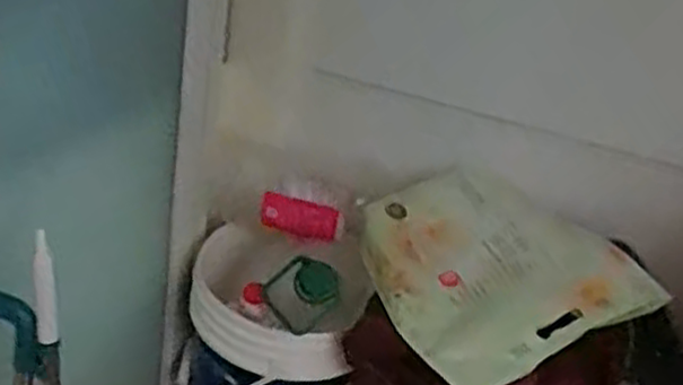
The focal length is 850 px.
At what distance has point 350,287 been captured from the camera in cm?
111.6

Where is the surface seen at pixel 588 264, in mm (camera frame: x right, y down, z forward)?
(314, 93, 1140)

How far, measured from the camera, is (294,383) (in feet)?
3.894

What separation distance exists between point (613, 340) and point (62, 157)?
686mm

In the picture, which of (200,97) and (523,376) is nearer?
(523,376)

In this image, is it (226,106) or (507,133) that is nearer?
(226,106)

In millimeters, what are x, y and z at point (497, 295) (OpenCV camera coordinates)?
(192, 129, 1093)

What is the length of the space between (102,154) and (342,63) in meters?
0.462

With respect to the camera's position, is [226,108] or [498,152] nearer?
[226,108]

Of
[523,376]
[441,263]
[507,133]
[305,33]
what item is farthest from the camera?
[507,133]

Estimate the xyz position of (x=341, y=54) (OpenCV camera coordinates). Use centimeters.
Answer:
(-0.1, -21.1, 130.7)

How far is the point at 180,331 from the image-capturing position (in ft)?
4.323

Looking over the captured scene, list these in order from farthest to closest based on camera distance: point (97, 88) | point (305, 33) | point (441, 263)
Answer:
point (305, 33)
point (441, 263)
point (97, 88)

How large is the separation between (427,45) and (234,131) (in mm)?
332

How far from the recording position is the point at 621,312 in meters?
1.060

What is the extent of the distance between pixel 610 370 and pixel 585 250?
0.180 metres

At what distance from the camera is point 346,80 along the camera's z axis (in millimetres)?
1328

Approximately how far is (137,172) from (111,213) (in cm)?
8.2

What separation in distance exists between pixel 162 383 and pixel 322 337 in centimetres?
38.8

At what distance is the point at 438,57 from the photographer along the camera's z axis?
4.568ft

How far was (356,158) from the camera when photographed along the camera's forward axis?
1.402 meters

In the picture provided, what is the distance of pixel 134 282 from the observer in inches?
48.48

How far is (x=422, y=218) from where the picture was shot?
1222 millimetres
